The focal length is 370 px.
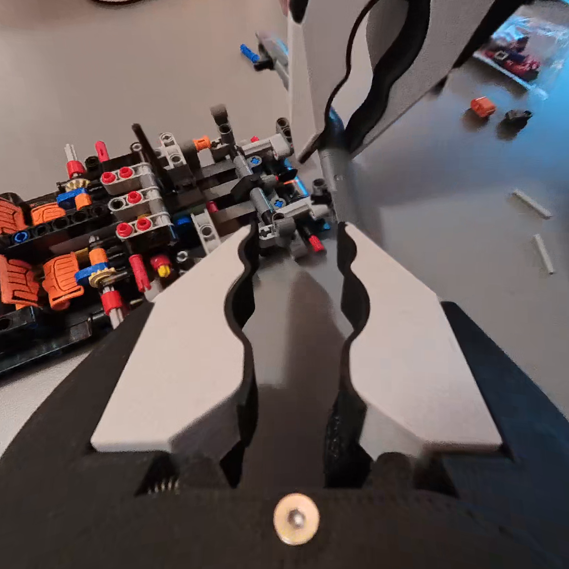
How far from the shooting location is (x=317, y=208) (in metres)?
0.181

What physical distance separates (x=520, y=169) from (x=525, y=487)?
22.5 centimetres

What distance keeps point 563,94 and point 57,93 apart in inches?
13.95

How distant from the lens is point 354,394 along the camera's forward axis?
0.071 m

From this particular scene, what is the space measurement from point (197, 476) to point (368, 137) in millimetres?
148

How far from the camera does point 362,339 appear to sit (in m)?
0.082

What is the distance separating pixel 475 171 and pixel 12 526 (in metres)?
0.251

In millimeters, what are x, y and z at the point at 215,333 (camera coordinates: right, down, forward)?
(-16, 11, 86)

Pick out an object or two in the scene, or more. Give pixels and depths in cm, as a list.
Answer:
- lego chassis (60, 254): 17.4 cm

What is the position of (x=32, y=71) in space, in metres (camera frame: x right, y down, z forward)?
(-0.174, -0.149, 0.253)

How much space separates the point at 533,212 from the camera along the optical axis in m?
0.208

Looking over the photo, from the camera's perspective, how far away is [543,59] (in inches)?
10.44

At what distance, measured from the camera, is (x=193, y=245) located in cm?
18.5

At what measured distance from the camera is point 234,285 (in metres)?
0.100

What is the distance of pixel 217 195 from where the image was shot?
197mm
